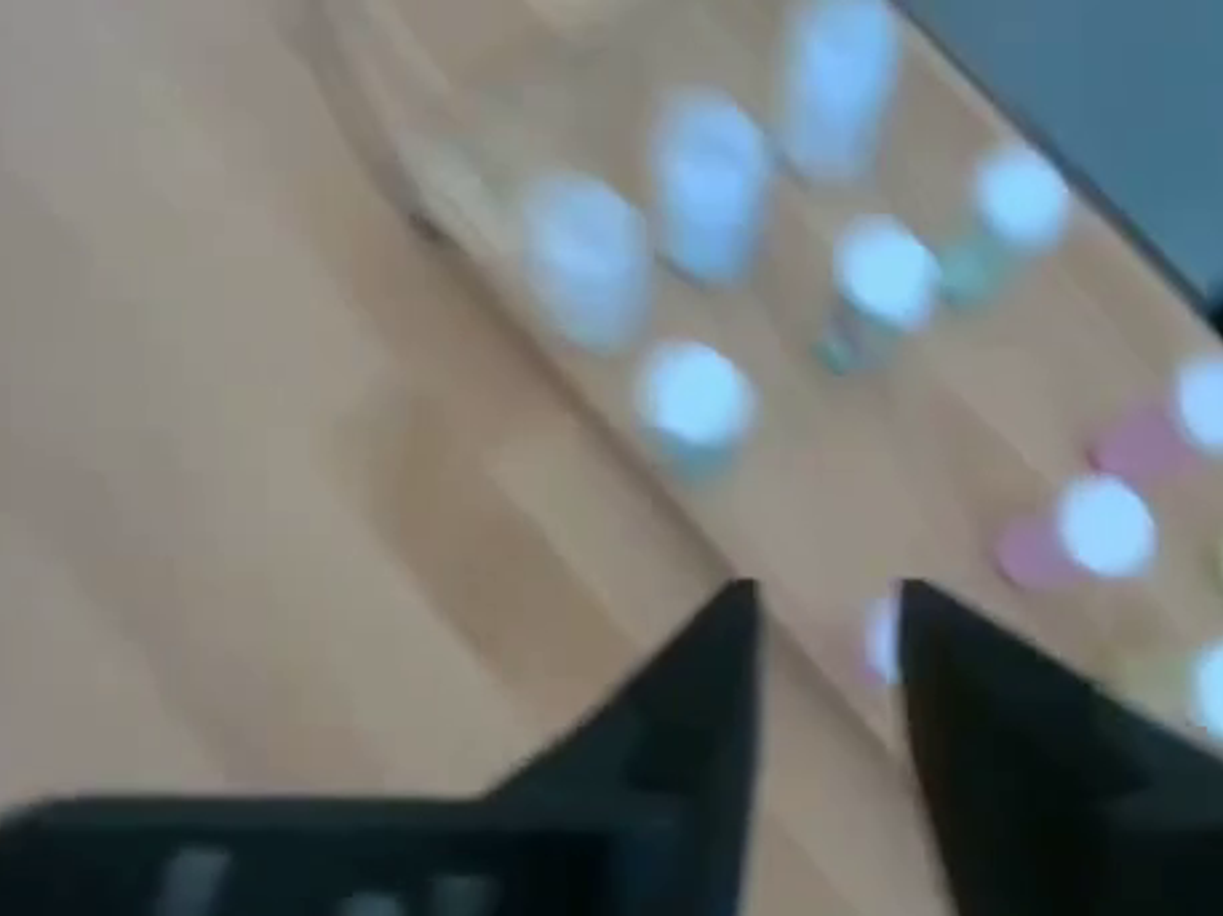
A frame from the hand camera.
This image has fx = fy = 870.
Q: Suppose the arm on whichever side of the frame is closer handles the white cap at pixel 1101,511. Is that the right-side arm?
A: yes
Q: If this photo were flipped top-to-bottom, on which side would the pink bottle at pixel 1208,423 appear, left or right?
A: right
